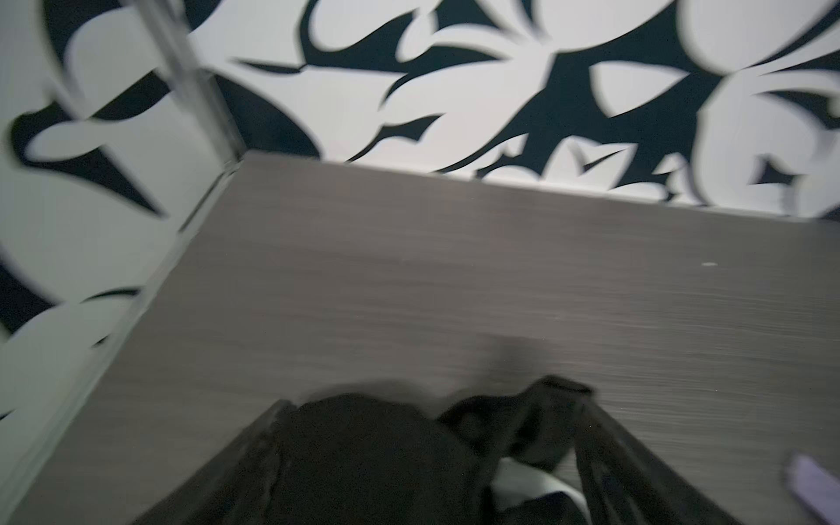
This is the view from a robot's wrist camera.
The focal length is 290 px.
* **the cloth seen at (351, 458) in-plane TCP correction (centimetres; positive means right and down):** [-6, +15]
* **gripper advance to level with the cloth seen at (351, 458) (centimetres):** 8
